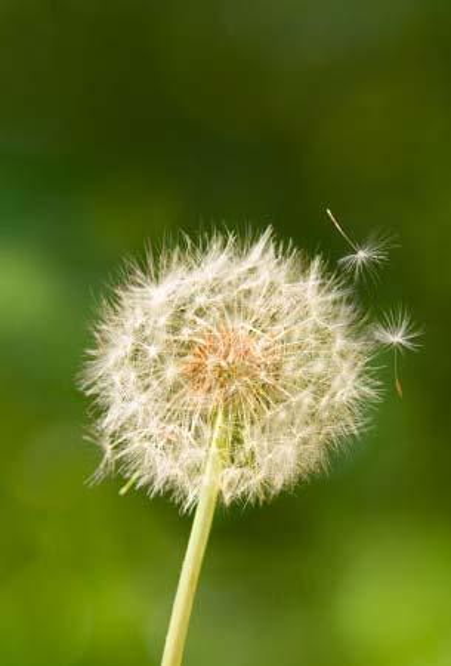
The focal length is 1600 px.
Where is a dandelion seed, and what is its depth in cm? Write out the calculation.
Position in the image: (398, 339)
Endpoints: (395, 311), (399, 397)
Span in the image = sqrt((399 - 395)^2 + (397 - 311)^2) = 86 px
Real span: about 1.4 cm
Distance from the camera = focal length * real span / span in the image = 1600 * 1.4 / 86 = 26.0 cm
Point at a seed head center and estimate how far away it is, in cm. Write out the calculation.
Position in the image: (228, 364)
Endpoints: (184, 373), (272, 355)
Span in the image = sqrt((272 - 184)^2 + (373 - 355)^2) = 90 px
Real span: about 1.3 cm
Distance from the camera = focal length * real span / span in the image = 1600 * 1.3 / 90 = 23.1 cm
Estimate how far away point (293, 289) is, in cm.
24.8
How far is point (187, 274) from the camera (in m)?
0.256
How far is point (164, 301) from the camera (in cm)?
25.2
